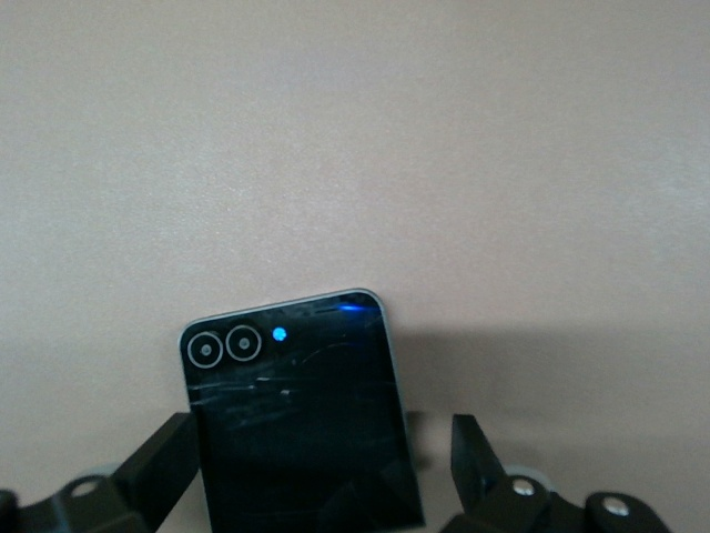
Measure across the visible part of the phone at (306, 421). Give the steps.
Real size ≈ 7.1 cm
Opposite edges: (200, 440), (400, 405)
Size in the image = √((400 − 200)² + (440 − 405)²) = 203 px
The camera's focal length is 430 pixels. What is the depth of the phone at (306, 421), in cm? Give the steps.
Depth = focal length × real size / size in the image = 430 × 7.1 / 203 = 15.0 cm
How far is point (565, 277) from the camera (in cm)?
15.9
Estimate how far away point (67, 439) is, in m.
0.162
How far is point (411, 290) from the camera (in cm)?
16.0
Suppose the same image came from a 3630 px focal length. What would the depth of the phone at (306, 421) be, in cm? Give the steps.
Depth = focal length × real size / size in the image = 3630 × 7.1 / 203 = 127.0 cm
